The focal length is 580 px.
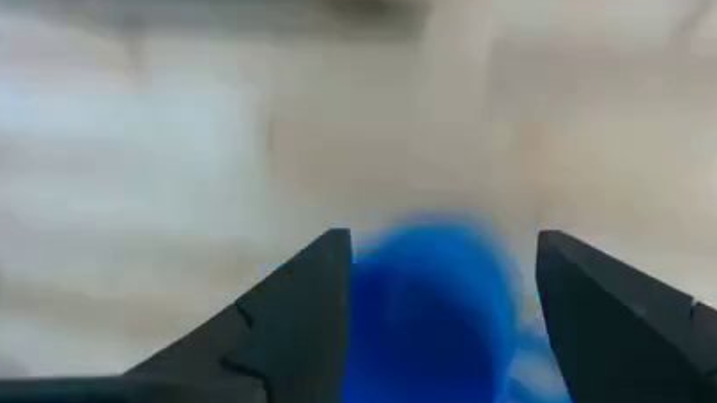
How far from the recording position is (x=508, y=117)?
28.4 cm

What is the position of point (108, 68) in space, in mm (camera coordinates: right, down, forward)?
(-158, -86, 374)

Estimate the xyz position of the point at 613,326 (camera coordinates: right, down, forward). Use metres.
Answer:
(0.035, 0.017, 0.078)

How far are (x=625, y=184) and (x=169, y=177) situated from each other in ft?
0.870

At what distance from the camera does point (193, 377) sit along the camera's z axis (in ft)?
0.190

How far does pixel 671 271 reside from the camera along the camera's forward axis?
268 millimetres

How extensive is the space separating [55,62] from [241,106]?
0.144 metres

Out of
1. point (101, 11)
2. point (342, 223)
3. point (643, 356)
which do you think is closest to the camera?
point (643, 356)

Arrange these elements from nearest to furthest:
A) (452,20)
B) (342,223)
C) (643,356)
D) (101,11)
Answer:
(643,356) < (452,20) < (342,223) < (101,11)

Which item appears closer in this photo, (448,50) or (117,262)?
(448,50)

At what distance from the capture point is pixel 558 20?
0.879ft

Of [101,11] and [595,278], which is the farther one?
[101,11]

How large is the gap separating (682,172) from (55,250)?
1.283 ft

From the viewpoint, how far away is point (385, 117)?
1.013 feet

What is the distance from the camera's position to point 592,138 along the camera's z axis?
0.890ft

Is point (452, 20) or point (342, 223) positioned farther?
point (342, 223)

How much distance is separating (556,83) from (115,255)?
11.65 inches

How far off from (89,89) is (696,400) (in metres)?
0.394

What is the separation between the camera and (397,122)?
307 millimetres

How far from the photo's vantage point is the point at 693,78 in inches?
9.86

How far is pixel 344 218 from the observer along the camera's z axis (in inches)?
12.89

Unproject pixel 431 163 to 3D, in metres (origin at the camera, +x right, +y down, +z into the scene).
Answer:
(0.039, -0.020, 0.303)

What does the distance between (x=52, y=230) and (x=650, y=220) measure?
376 millimetres
